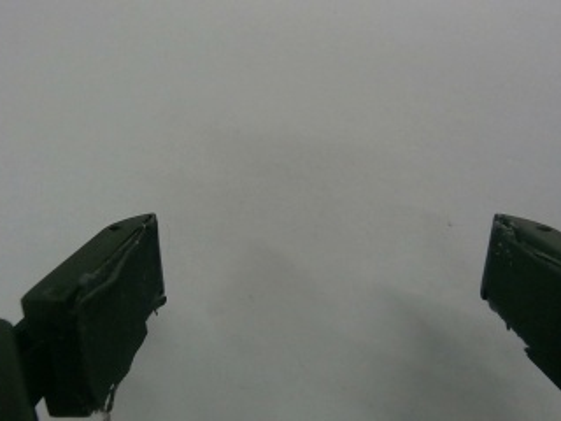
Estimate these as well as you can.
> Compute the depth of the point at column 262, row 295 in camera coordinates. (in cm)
About 12.2 centimeters.
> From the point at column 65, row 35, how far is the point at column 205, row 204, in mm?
roughly 139 millimeters
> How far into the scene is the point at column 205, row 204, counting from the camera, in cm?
Approximately 14.2 centimeters.
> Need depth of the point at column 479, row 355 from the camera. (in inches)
The camera is 4.4 inches from the point at column 479, row 355.
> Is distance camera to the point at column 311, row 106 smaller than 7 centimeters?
No
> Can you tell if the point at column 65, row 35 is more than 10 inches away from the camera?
No
